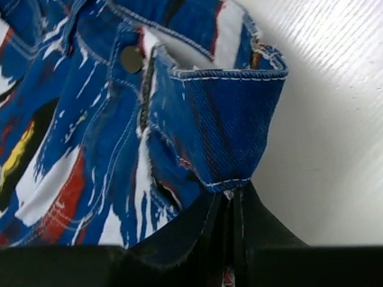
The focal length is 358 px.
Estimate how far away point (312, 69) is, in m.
0.22
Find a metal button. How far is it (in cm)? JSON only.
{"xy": [132, 59], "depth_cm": 24.9}
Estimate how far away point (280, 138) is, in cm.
22.9
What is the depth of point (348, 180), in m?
0.21
